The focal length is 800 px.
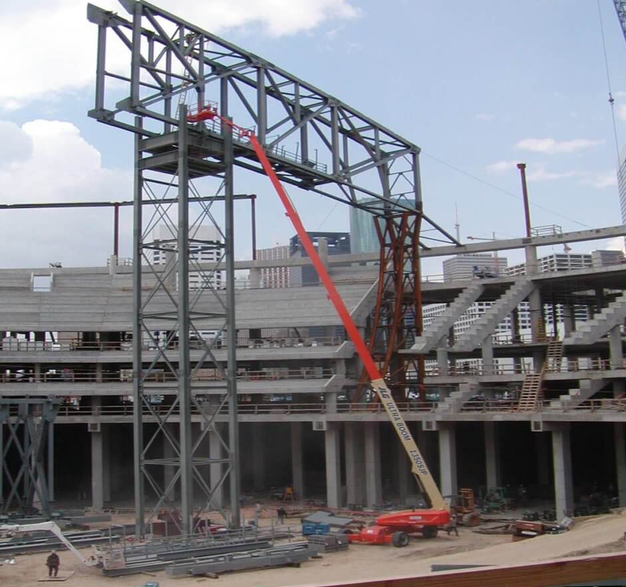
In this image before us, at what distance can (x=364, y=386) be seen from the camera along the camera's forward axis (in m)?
46.9

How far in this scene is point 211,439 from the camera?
46.9 metres

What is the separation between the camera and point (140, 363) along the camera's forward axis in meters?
33.3

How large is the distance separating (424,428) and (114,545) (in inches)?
655

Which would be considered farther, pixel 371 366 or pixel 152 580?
pixel 371 366

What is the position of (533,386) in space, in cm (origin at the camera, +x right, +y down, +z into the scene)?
(1133, 476, 4110)

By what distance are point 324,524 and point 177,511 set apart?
8010 mm

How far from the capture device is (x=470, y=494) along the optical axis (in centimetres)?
3780

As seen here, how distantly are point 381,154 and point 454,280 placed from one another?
12.3 meters

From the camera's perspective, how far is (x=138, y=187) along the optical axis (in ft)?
110

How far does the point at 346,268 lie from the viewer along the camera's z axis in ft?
189

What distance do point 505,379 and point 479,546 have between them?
13.4 metres

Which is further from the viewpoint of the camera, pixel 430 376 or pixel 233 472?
pixel 430 376

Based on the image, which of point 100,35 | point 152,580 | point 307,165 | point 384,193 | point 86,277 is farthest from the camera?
point 86,277

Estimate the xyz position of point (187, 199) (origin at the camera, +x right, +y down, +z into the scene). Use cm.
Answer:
(-497, -374, 3185)

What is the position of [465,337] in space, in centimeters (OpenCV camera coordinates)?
(877, 255, 4611)

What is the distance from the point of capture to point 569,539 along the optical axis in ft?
83.7

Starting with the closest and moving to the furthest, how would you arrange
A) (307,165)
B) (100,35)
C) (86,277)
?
(100,35) < (307,165) < (86,277)

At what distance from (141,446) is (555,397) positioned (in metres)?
27.3

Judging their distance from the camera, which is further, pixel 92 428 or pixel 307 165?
pixel 92 428

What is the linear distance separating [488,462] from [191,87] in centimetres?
2470

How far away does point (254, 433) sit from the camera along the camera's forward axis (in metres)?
53.7

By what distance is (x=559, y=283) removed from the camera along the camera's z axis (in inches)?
1957
